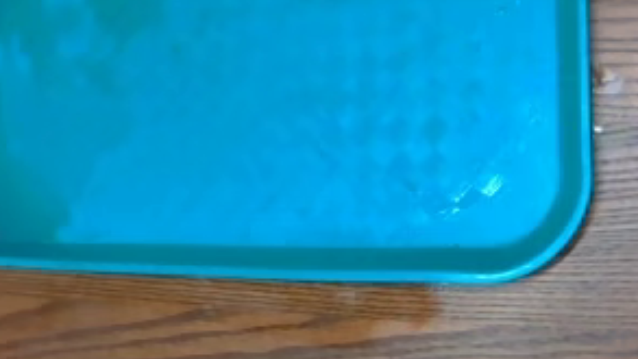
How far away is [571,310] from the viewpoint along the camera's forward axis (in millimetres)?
312

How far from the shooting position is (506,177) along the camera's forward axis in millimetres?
326

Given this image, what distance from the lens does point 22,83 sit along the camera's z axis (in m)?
0.458

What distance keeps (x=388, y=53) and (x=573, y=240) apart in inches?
4.97

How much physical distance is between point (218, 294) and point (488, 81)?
0.596ft

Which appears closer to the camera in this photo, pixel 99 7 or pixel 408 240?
pixel 408 240

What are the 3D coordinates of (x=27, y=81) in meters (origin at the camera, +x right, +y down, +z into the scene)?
(-0.190, -0.064, 0.456)

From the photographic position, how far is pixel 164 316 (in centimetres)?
40.0

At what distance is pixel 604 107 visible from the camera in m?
0.314

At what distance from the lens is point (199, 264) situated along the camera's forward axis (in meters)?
0.384

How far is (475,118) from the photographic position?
33.4cm

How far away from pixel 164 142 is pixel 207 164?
0.033 m

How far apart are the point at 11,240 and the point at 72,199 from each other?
0.183 feet

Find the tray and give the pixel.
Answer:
(277, 57)

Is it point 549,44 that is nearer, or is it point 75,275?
point 549,44

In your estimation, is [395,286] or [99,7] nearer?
[395,286]

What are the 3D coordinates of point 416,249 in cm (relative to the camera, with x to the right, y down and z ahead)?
(4.7, 3.3, 34.0)

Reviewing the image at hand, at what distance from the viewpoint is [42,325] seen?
43.6 centimetres
